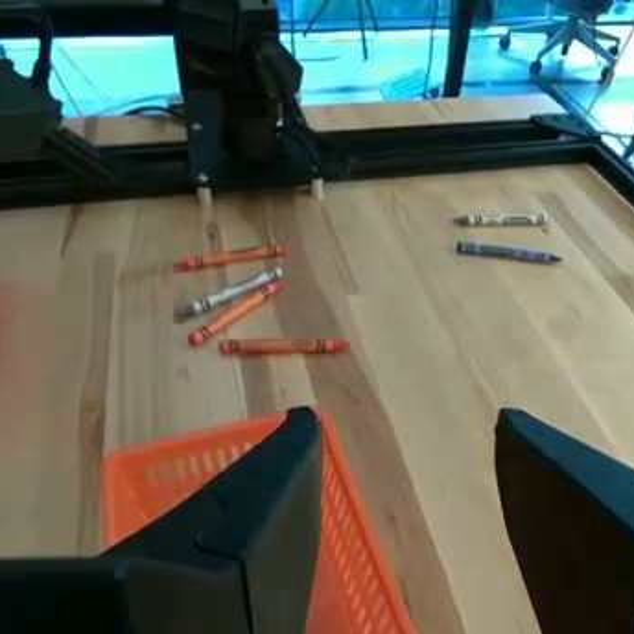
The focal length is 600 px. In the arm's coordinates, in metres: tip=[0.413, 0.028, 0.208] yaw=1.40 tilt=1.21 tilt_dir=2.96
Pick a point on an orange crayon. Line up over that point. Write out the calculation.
Orange crayon: pixel (246, 347)
Going straight down, the gripper lands: below the picture
Error right in the picture ≈ -0.087 m
Error up in the picture ≈ 0.241 m
Picture right, in the arm's axes = (cos(yaw), sin(yaw)) = (cos(1.40), sin(1.40)) = (0.170, 0.985)
Picture up, in the arm's axes = (-sin(yaw), cos(yaw)) = (-0.985, 0.170)
Move = error right × picture right + error up × picture up = -0.087 × (0.170, 0.985) + 0.241 × (-0.985, 0.170) = (-0.252, -0.045) m
Target = tip + move = (0.413, 0.028) + (-0.252, -0.045) = (0.161, -0.017) m
Length of the move = √((-0.252)² + (-0.045)²) = 0.256 m
Lined up already (within 0.02 m)? 0.256 ≥ 0.02, so no
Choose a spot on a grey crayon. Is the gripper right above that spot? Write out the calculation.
Grey crayon: pixel (467, 247)
Going straight down, the gripper lands: below the picture
Error right in the picture ≈ 0.086 m
Error up in the picture ≈ 0.374 m
Picture right, in the arm's axes = (cos(yaw), sin(yaw)) = (cos(1.40), sin(1.40)) = (0.170, 0.985)
Picture up, in the arm's axes = (-sin(yaw), cos(yaw)) = (-0.985, 0.170)
Move = error right × picture right + error up × picture up = 0.086 × (0.170, 0.985) + 0.374 × (-0.985, 0.170) = (-0.354, 0.148) m
Target = tip + move = (0.413, 0.028) + (-0.354, 0.148) = (0.059, 0.176) m
Length of the move = √((-0.354)² + 0.148²) = 0.384 m
Lined up (within 0.02 m)? 0.384 ≥ 0.02, so no
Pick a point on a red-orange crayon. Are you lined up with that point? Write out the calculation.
Red-orange crayon: pixel (266, 292)
Going straight down, the gripper lands: below the picture
Error right in the picture ≈ -0.081 m
Error up in the picture ≈ 0.304 m
Picture right, in the arm's axes = (cos(yaw), sin(yaw)) = (cos(1.40), sin(1.40)) = (0.170, 0.985)
Picture up, in the arm's axes = (-sin(yaw), cos(yaw)) = (-0.985, 0.170)
Move = error right × picture right + error up × picture up = -0.081 × (0.170, 0.985) + 0.304 × (-0.985, 0.170) = (-0.313, -0.028) m
Target = tip + move = (0.413, 0.028) + (-0.313, -0.028) = (0.100, 0.000) m
Length of the move = √((-0.313)² + (-0.028)²) = 0.314 m
Lined up (within 0.02 m)? 0.314 ≥ 0.02, so no
